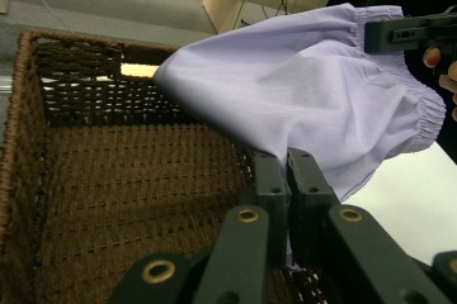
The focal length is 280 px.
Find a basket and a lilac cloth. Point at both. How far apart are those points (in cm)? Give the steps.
Basket: at (121, 177), depth ≈ 33.2 cm
Lilac cloth: at (279, 81), depth ≈ 16.7 cm
Offset across the image ≈ 19.4 cm
Depth offset = 33.2 − 16.7 = 16.5 cm
Straight-line distance = √(offset across the image² + depth offset²) = √(19.4² + 16.5²) = 25.5 cm
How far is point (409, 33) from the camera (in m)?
0.209
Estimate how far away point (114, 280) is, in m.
0.265
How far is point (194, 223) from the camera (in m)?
0.332
